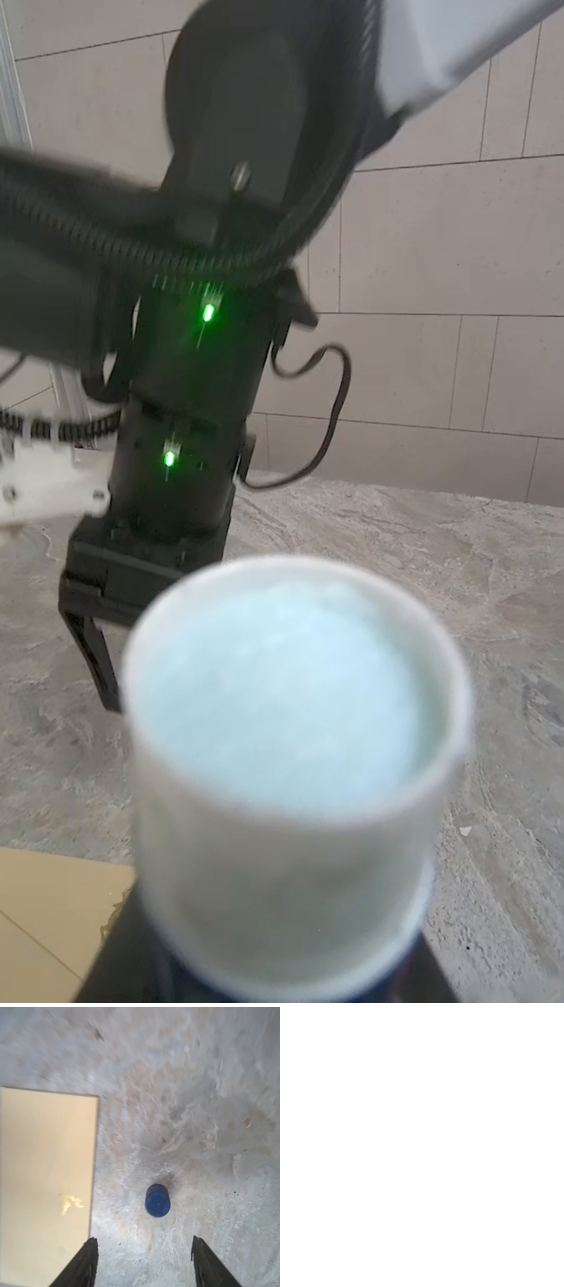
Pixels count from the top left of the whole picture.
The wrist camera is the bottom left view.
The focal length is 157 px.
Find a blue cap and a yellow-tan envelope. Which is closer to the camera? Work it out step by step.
Blue cap: pixel (158, 1200), depth ≈ 15.1 cm
Yellow-tan envelope: pixel (44, 1152), depth ≈ 17.7 cm
Comparison: 15.1 < 17.7
Closer to the camera: blue cap
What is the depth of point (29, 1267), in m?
0.19
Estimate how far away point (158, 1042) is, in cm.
16.0
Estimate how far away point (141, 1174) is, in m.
0.17
